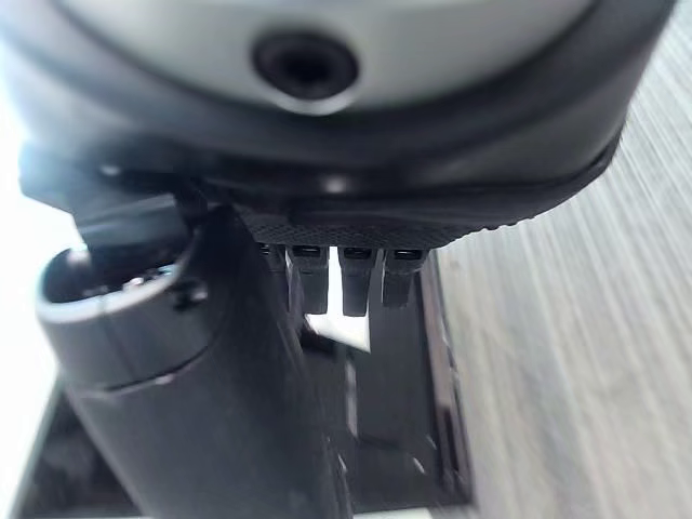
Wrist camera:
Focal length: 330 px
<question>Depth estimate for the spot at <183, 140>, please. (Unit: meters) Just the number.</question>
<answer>0.050</answer>
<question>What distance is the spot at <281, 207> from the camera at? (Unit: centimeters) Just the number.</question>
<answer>6.2</answer>
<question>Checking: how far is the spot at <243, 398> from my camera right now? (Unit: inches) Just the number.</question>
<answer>2.3</answer>
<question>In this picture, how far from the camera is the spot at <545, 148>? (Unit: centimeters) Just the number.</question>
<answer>5.3</answer>
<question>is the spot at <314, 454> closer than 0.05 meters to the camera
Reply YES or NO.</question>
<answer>NO.</answer>
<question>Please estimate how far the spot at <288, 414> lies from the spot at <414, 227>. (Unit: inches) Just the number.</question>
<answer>1.9</answer>
